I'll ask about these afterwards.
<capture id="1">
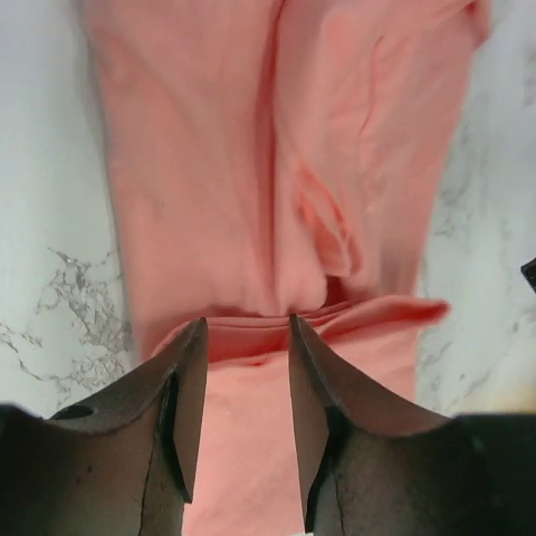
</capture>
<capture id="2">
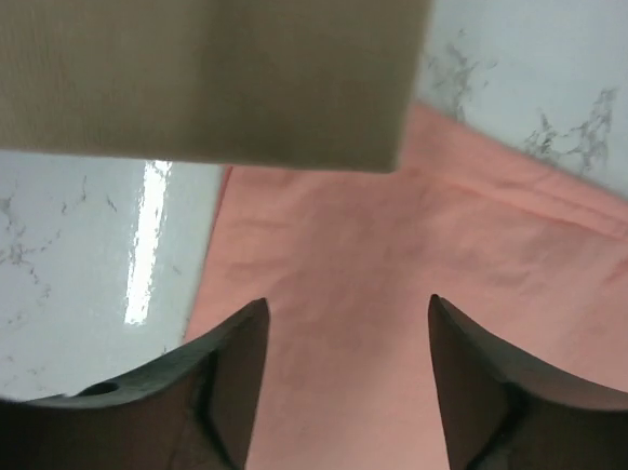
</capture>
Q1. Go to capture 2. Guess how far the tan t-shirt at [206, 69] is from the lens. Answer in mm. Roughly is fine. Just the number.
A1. 74

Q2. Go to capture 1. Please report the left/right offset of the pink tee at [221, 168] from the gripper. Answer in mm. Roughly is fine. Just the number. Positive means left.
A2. +14

